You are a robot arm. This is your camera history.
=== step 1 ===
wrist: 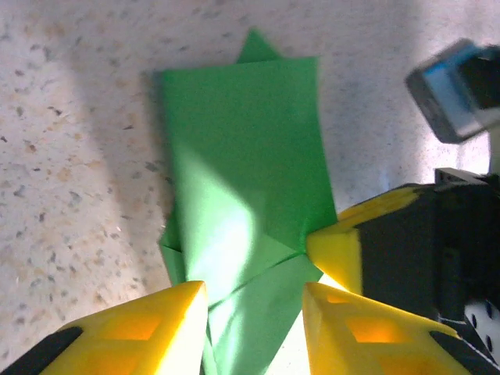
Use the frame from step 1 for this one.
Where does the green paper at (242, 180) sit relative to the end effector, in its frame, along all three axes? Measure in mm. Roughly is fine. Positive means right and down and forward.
-6, -12, 58
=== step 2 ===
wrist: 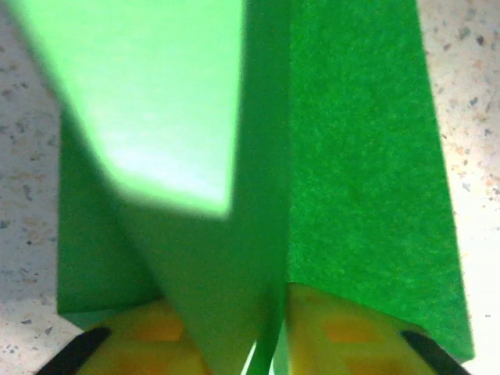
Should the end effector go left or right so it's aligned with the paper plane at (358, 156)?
right
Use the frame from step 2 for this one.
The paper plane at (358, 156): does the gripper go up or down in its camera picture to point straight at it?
up
